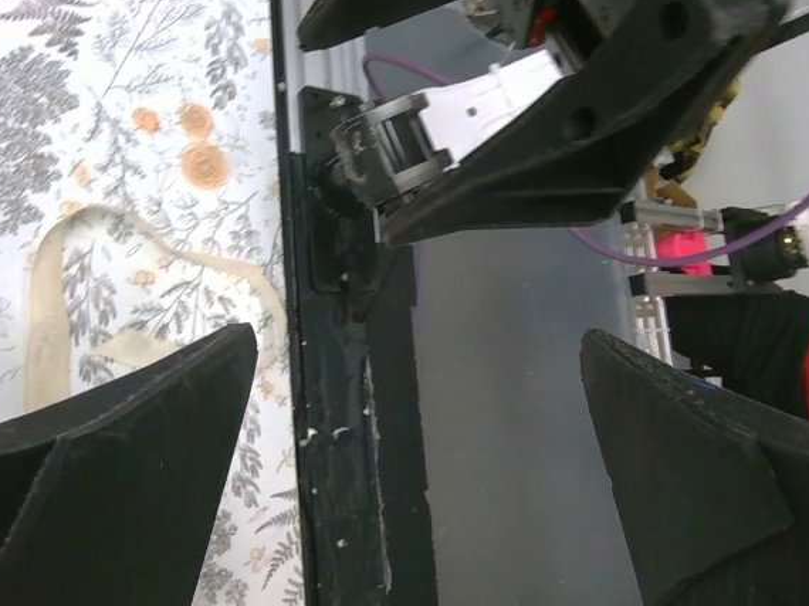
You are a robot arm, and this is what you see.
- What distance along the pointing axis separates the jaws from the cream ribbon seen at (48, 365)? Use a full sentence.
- The forward offset of the cream ribbon seen at (48, 365) from the gripper's fingertips along the gripper's axis is 10.7 centimetres.
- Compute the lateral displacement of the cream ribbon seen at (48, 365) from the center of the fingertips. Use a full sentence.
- The TCP must translate sideways to align with the cream ribbon seen at (48, 365), by 25.3 centimetres left.
